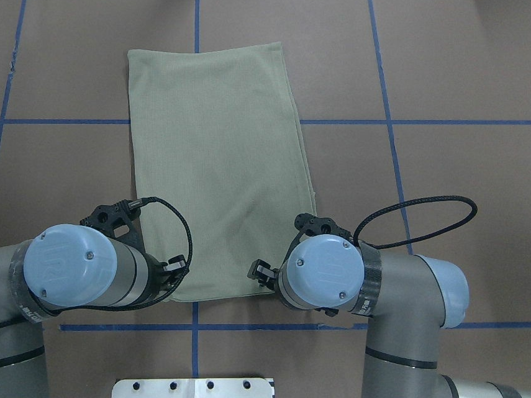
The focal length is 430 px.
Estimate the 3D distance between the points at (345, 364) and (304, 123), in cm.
45.7
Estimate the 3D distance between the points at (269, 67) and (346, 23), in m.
0.22
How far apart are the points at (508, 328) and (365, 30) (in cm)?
66.0
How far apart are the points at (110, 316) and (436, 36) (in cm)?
91.3
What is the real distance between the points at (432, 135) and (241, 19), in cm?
48.1
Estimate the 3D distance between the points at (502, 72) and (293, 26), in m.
0.46
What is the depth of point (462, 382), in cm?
47.3
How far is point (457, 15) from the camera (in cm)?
99.9
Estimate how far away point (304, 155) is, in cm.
86.6
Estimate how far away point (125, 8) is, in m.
1.00
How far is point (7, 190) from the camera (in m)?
0.84
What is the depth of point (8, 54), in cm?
95.0
